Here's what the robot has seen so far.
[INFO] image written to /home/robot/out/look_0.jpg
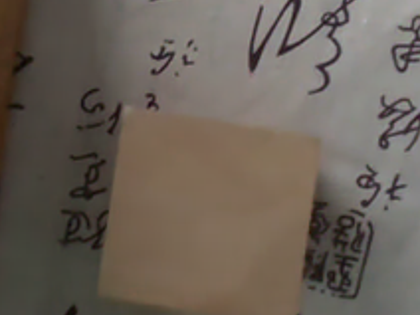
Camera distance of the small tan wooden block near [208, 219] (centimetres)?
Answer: 28.3
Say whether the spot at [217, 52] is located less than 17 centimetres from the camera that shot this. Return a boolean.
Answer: False
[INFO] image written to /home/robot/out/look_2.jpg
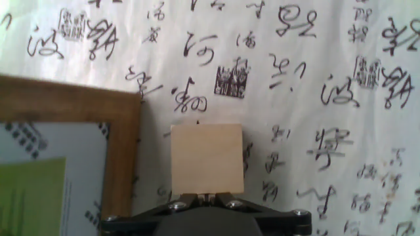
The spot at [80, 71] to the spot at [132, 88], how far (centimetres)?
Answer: 5.1
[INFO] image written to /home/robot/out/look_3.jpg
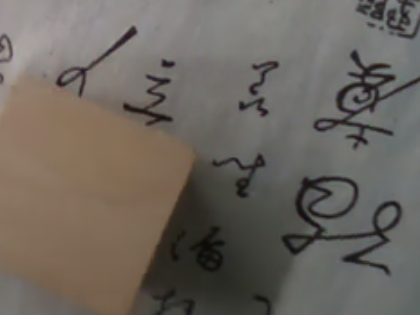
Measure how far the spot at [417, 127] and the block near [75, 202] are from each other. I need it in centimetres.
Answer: 14.6
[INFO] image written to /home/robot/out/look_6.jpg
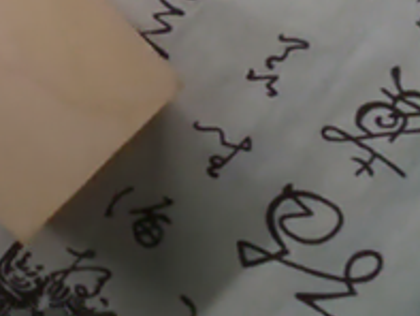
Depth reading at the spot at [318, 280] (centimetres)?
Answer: 32.0
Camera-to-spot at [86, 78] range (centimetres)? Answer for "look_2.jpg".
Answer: 28.5
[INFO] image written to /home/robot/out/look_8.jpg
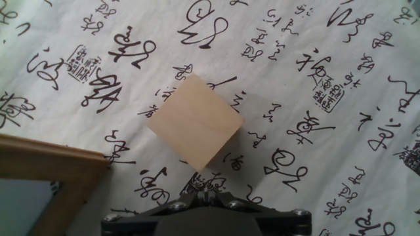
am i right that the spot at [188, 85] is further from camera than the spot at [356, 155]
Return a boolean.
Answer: False
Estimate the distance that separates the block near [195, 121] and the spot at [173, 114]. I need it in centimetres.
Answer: 1.9
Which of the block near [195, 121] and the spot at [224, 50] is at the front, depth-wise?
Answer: block near [195, 121]
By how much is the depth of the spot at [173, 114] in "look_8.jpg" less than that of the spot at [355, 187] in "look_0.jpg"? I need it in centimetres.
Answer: 9.2
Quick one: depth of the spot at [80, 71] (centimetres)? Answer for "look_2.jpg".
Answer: 28.5
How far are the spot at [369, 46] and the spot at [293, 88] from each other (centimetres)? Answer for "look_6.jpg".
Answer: 2.8
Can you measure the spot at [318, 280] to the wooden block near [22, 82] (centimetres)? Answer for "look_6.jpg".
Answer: 12.7
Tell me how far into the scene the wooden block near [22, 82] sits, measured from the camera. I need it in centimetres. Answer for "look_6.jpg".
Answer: 24.1
